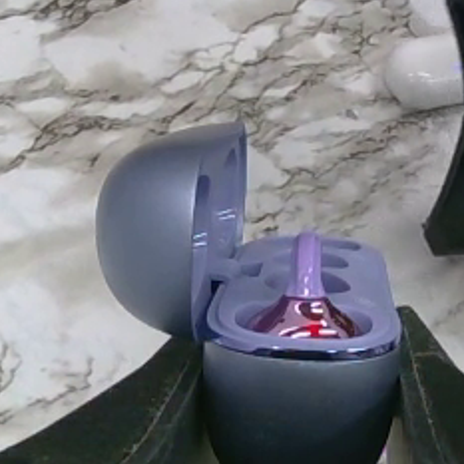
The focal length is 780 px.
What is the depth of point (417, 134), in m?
0.415
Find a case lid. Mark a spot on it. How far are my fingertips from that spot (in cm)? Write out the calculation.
Where the fingertips would meet: pixel (310, 325), depth ≈ 14.9 cm
Case lid: pixel (172, 198), depth ≈ 12.3 cm
Ahead = object depth − fingertip depth = 12.3 − 14.9 = -2.6 cm
Right of the fingertips ≈ -2.1 cm
Down from the fingertips ≈ -2.3 cm
Straight-line distance = √(ahead² + right² + down²) = √((-2.6)² + (-2.1)² + (-2.3)²) = 4.1 cm
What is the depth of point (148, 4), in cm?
40.0
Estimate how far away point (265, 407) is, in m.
0.095
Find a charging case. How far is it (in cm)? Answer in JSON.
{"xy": [301, 411], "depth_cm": 9.4}
